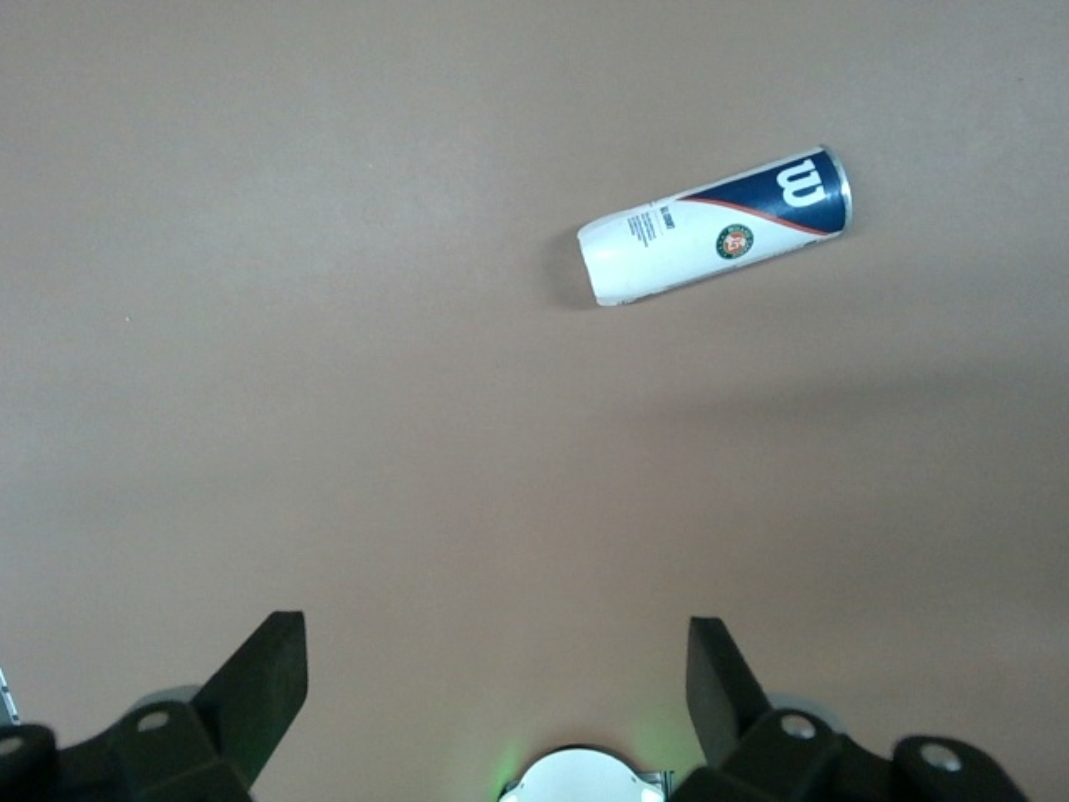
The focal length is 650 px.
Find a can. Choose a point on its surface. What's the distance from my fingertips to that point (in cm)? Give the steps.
Where the fingertips would meet: pixel (499, 652), depth ≈ 16.4 cm
Can: pixel (789, 204), depth ≈ 50.4 cm
Ahead = object depth - fingertip depth = 50.4 - 16.4 = 34.0 cm
Right of the fingertips ≈ 20.5 cm
Down from the fingertips ≈ -22.1 cm
Total distance = √(ahead² + right² + down²) = √(34.0² + 20.5² + (-22.1)²) = 45.4 cm
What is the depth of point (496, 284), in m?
0.603
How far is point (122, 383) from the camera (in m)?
0.647
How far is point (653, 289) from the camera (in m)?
0.545
